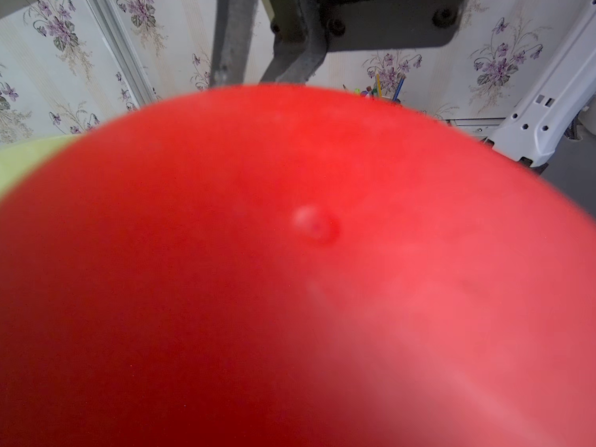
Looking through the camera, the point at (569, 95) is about 13.8 inches away.
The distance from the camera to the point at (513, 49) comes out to 24.2 inches.
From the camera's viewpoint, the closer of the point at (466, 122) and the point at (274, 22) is the point at (274, 22).
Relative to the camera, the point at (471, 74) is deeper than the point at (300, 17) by 21.8 inches.
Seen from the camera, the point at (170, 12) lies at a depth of 23.1 inches.
